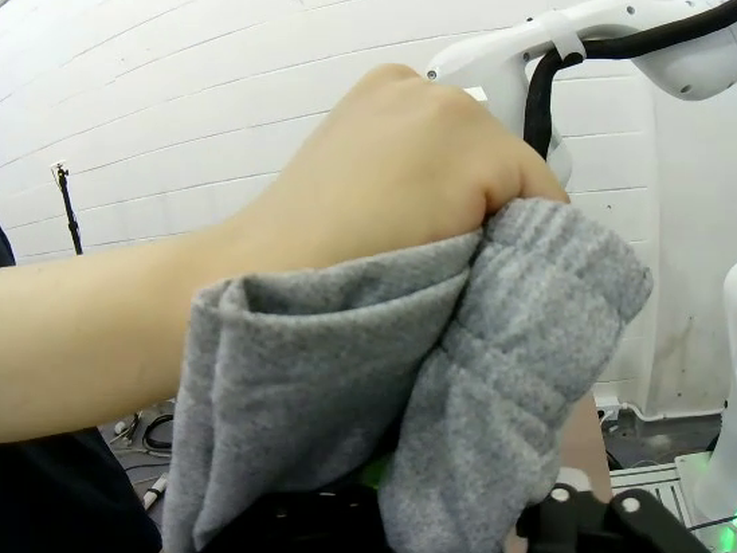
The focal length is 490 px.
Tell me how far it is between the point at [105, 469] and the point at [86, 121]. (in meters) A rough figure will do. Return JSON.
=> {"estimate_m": 2.1}
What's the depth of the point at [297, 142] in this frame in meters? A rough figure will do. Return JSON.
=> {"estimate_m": 1.8}
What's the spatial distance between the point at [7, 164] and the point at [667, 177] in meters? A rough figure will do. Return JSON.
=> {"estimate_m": 3.3}
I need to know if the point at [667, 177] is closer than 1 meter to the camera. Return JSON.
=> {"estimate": false}
